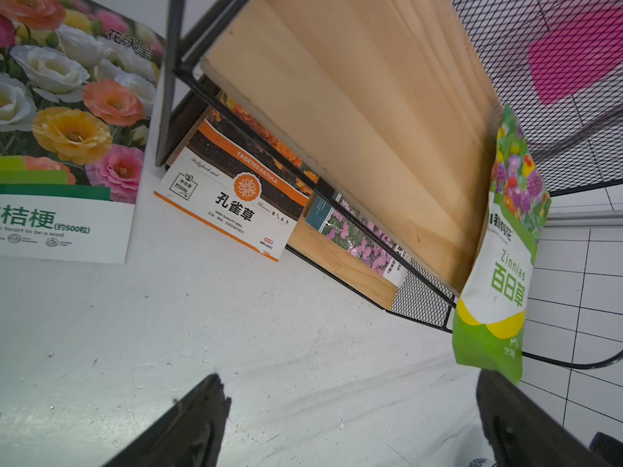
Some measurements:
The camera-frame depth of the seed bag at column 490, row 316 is 175 millimetres.
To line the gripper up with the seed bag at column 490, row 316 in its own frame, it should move 101 millimetres right and 38 millimetres down.
